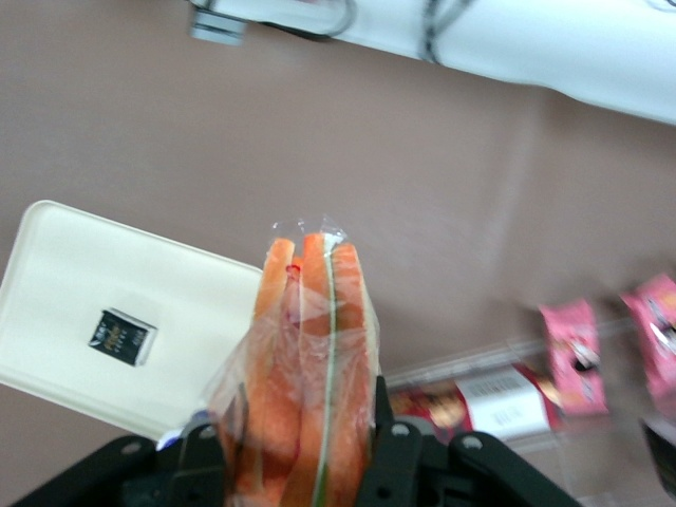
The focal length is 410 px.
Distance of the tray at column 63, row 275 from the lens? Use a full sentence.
The estimated depth of the tray at column 63, row 275 from the camera is 22.7 inches.

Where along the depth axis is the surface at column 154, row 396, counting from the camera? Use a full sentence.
The depth at the surface at column 154, row 396 is 22.0 inches.

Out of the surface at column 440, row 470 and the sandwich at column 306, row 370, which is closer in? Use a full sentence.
Between the sandwich at column 306, row 370 and the surface at column 440, row 470, the nearer to the camera turns out to be the surface at column 440, row 470.

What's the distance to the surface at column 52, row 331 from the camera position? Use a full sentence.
The distance from the camera to the surface at column 52, row 331 is 22.6 inches.

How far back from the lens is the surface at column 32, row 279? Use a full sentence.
The camera is separated from the surface at column 32, row 279 by 22.8 inches.

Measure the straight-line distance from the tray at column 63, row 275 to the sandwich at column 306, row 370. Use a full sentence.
Between the tray at column 63, row 275 and the sandwich at column 306, row 370, the distance is 23.5 inches.

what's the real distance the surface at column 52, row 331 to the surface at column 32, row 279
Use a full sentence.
Taking depth into account, the surface at column 52, row 331 and the surface at column 32, row 279 are 3.2 inches apart.

